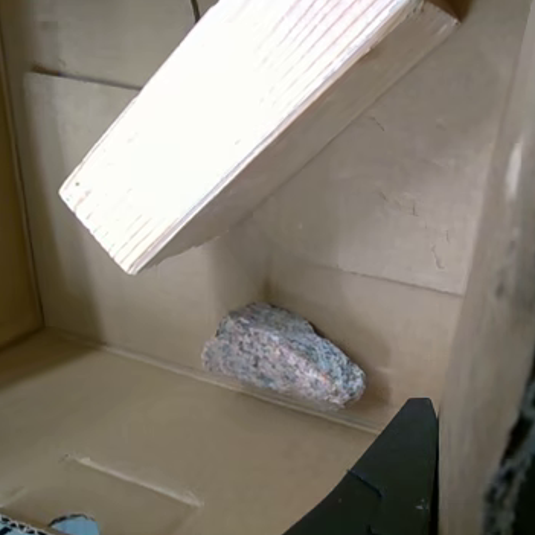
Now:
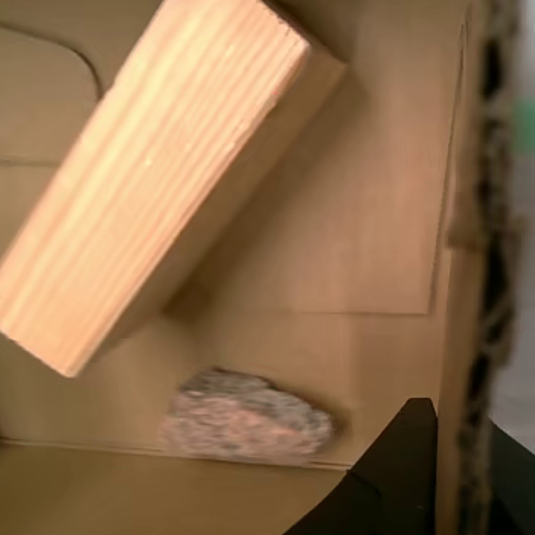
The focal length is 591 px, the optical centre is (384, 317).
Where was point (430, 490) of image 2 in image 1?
on the gripper
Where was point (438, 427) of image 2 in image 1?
on the gripper
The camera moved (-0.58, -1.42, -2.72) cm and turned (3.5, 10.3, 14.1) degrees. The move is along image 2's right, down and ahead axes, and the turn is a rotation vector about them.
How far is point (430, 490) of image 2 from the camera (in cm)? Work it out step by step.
In image 1: it moves with the camera, so can't triangulate
Estimated depth ≈ 7.1 cm
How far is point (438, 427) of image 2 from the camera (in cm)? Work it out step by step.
In image 1: it moves with the camera, so can't triangulate
Estimated depth ≈ 9.1 cm
